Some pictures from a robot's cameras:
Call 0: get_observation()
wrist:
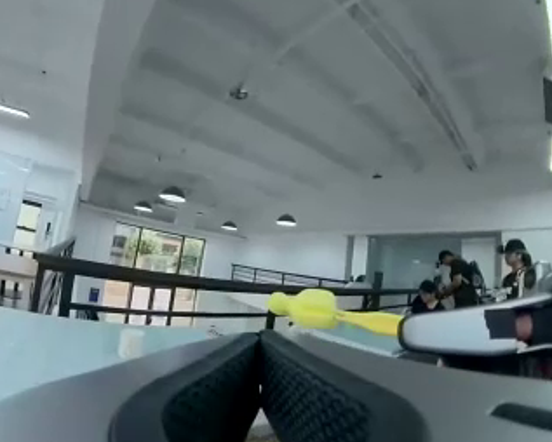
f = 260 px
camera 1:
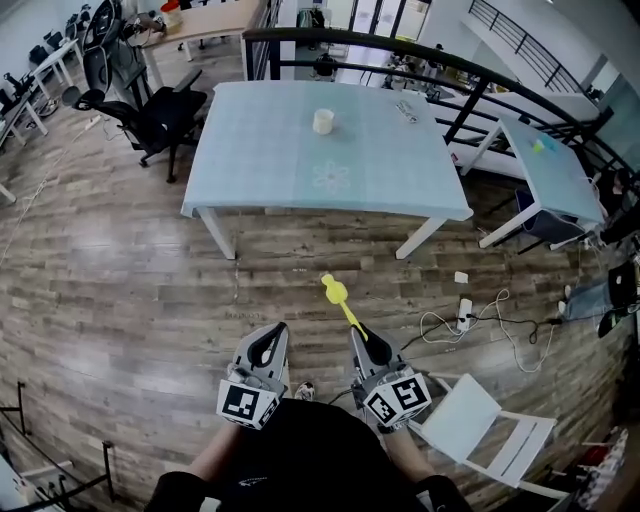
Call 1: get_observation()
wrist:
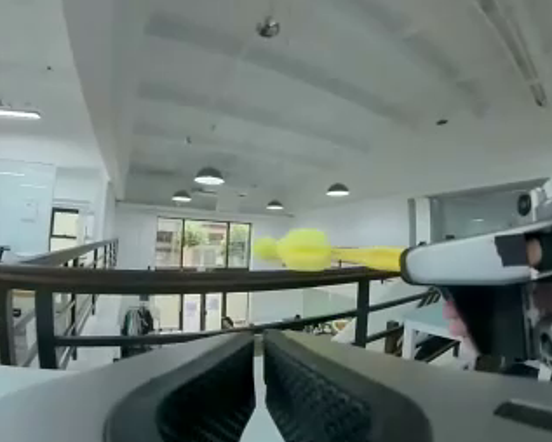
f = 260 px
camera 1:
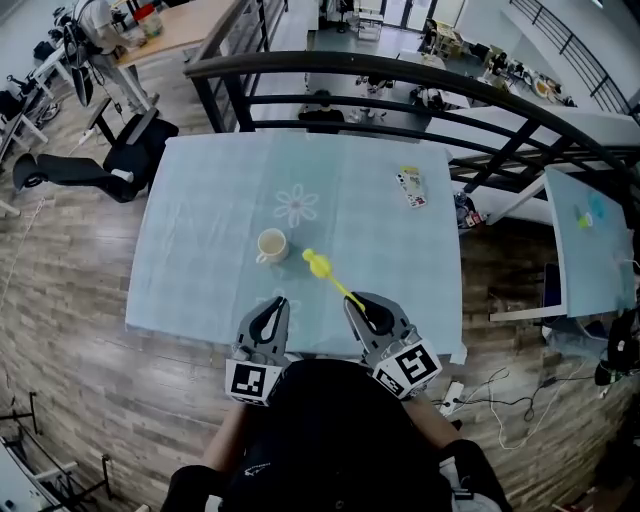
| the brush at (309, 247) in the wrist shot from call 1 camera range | 0.2 metres. |
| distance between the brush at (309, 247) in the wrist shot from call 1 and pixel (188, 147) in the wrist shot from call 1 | 6.5 metres. |
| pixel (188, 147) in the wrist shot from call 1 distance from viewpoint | 6.0 metres. |
